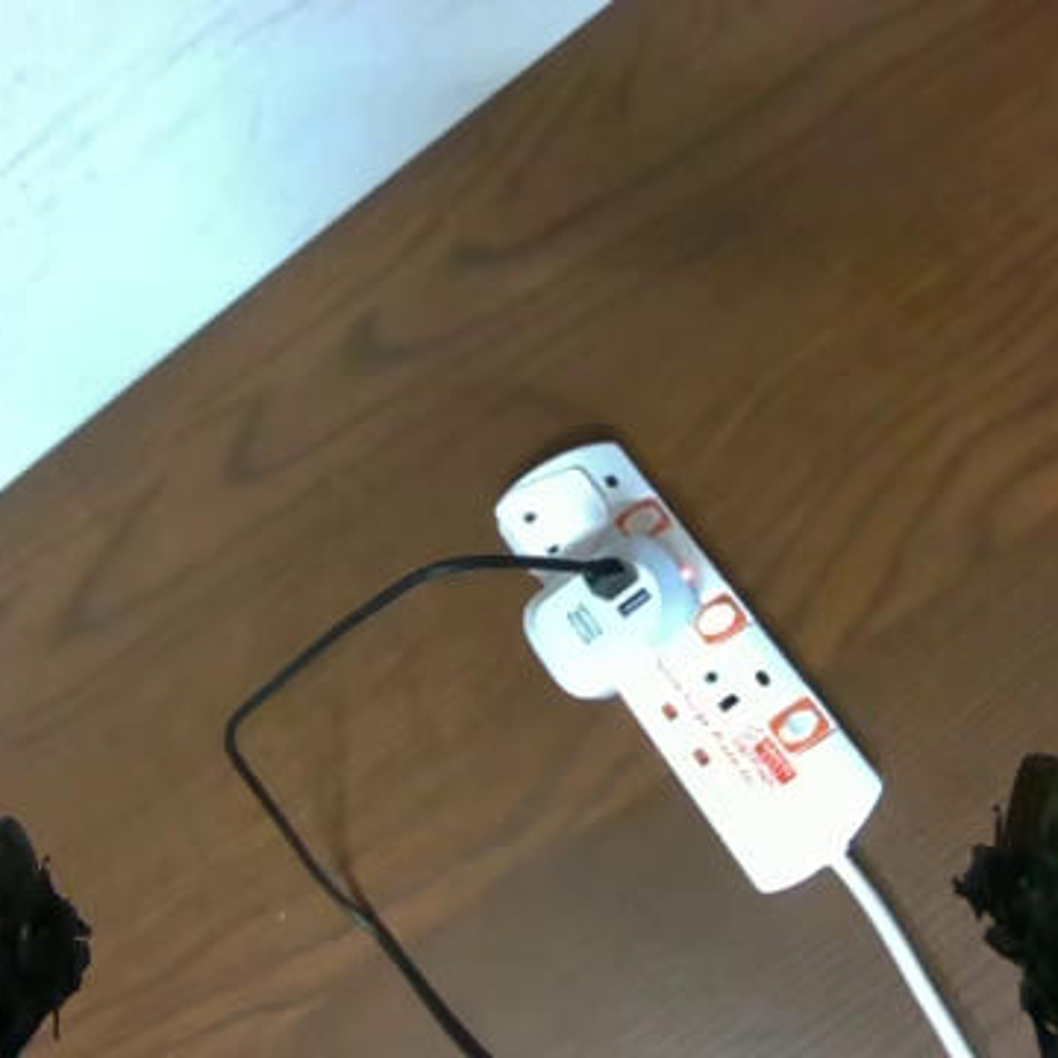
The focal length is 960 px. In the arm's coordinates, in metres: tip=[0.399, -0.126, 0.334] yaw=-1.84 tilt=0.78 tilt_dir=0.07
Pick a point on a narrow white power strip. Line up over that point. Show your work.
Narrow white power strip: at (650, 636)
Going straight down, the gripper lands at: (734, 830)
Offset right in the picture ≈ -0.026 m
Offset up in the picture ≈ 0.077 m
Picture right, in the arm's axes = (cos(yaw), sin(yaw)) = (cos(-1.84), sin(-1.84)) = (-0.266, -0.964)
Picture up, in the arm's axes = (-sin(yaw), cos(yaw)) = (0.964, -0.266)
Move = offset right * picture right + offset up * picture up = -0.026 * (-0.266, -0.964) + 0.077 * (0.964, -0.266) = (0.081, 0.005) m
Goal = tip + move = (0.399, -0.126) + (0.081, 0.005) = (0.480, -0.121) m
Length of the move = sqrt(0.081^2 + 0.005^2) = 0.081 m
Lined up already (within 0.02 m)? 0.081 >= 0.02, so no
